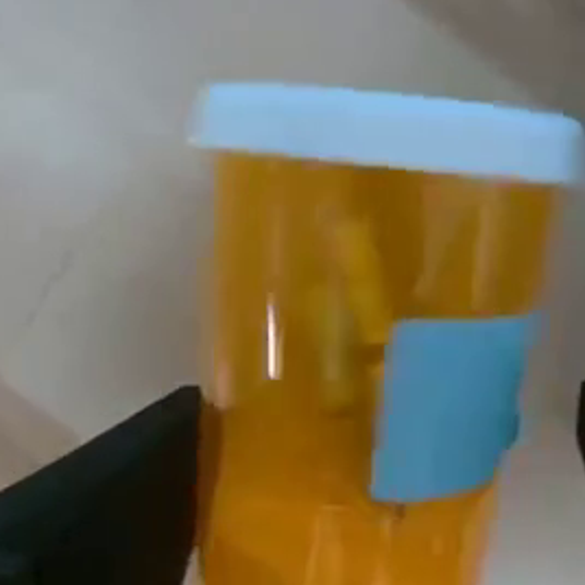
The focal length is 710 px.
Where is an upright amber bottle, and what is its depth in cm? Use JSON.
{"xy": [372, 372], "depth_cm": 8.2}
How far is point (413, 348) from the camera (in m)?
0.081
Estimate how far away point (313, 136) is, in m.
0.075
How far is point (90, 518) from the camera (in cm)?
6.7
